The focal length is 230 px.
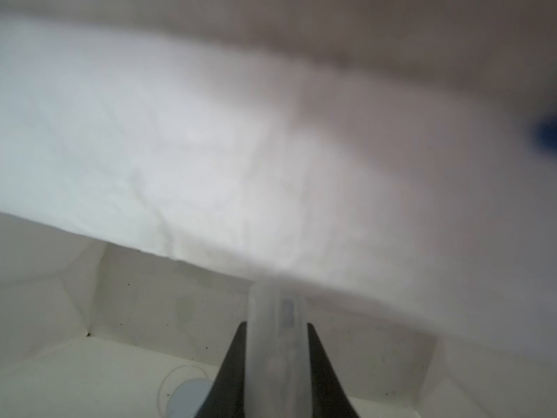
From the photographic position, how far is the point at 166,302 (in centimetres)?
21.7

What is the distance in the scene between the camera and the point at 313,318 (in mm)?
195

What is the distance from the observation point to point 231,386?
6.5 centimetres

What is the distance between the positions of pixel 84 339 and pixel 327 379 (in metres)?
0.24

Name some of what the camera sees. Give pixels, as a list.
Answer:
- clear plastic compass-set case (276, 358)

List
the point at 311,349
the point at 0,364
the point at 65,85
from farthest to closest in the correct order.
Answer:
the point at 0,364
the point at 311,349
the point at 65,85

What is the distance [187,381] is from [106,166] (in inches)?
8.27

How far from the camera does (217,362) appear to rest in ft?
0.69

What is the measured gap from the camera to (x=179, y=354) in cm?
21.2

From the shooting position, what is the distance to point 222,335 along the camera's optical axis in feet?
0.69

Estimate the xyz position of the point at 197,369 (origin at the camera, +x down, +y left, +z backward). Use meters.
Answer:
(0.131, 0.071, -0.206)

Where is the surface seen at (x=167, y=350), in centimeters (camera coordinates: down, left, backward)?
(11.9, 10.1, -21.3)

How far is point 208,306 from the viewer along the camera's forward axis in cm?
21.2

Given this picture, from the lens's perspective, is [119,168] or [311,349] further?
[311,349]

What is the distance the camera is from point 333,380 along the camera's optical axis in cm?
6.8

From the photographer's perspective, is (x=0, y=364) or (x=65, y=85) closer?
(x=65, y=85)

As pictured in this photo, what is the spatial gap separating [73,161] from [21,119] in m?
0.01

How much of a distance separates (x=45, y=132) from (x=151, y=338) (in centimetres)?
21.9
